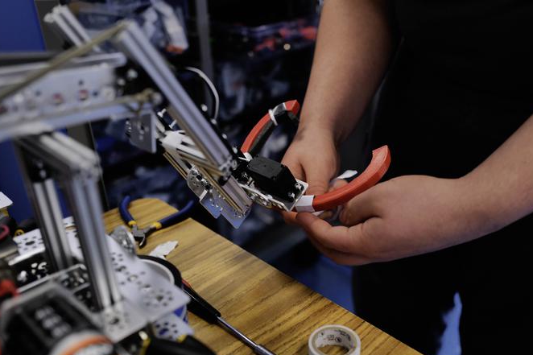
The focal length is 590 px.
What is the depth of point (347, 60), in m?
0.787
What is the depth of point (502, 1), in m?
0.613
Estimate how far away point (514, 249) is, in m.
0.693
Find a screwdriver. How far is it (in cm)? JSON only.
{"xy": [218, 319], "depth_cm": 64.4}
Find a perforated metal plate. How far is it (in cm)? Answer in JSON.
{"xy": [131, 286], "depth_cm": 49.6}
